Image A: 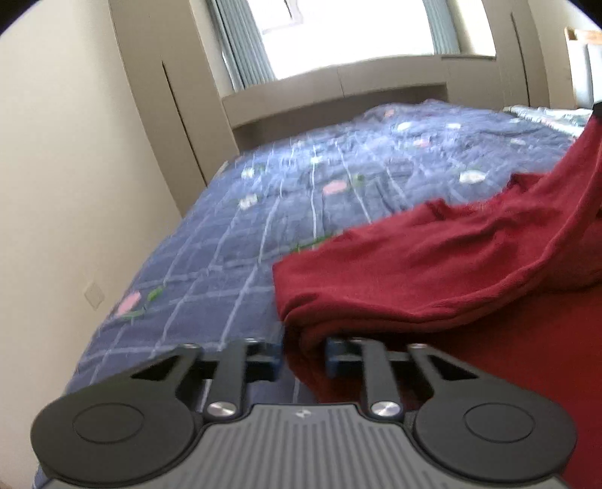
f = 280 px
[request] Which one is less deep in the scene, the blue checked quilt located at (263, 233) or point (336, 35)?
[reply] blue checked quilt located at (263, 233)
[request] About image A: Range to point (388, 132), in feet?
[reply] 2.4
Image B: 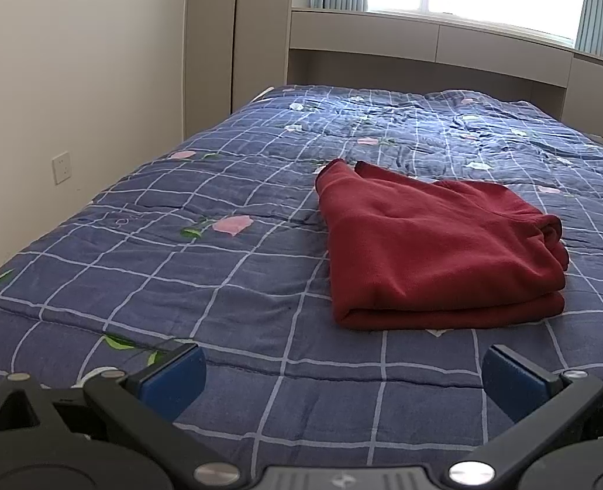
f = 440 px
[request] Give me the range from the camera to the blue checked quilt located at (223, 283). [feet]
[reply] 1.2
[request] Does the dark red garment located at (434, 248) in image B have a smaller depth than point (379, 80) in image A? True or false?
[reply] true
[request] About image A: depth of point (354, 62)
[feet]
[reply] 4.2
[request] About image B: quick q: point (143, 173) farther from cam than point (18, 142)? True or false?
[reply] false
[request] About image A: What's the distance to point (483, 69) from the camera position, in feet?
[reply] 4.0
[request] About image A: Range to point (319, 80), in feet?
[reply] 4.4
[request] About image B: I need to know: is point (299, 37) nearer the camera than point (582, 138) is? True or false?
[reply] false
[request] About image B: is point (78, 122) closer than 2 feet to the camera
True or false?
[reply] false
